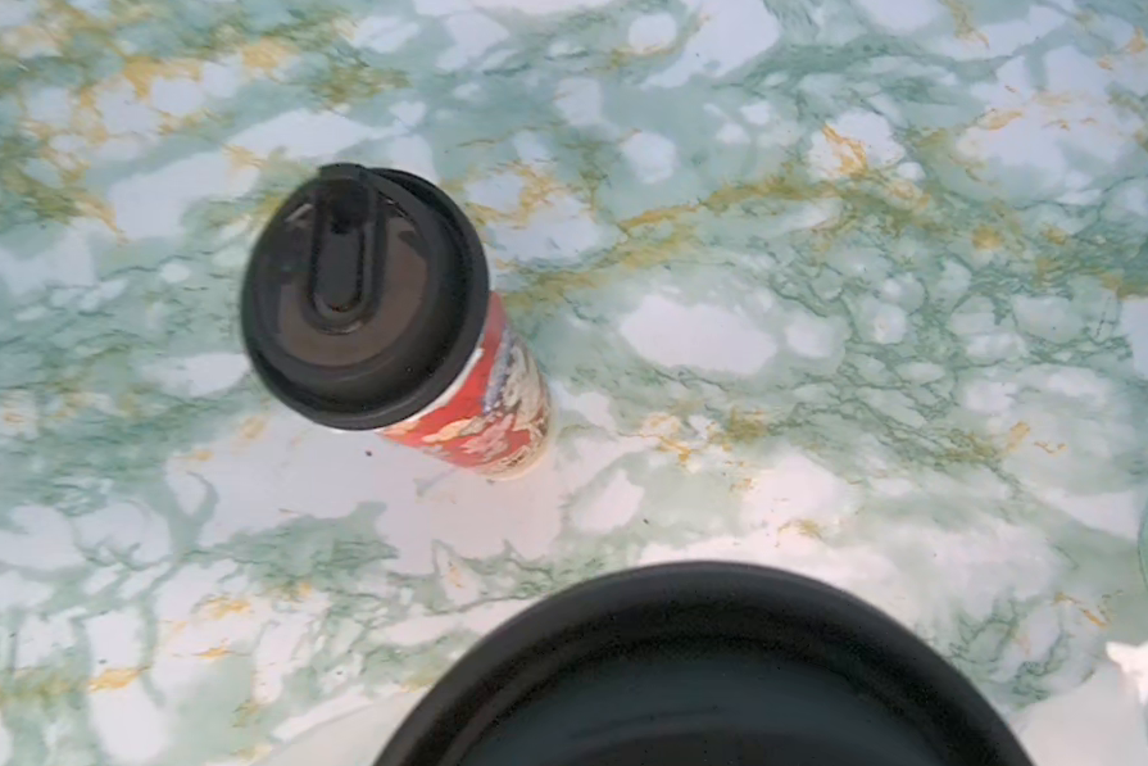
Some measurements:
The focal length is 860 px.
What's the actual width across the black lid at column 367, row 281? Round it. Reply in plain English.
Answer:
The real width of the black lid at column 367, row 281 is roughly 8 centimetres.
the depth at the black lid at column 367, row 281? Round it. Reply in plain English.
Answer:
Looking through the camera, the black lid at column 367, row 281 is about 29 centimetres away.
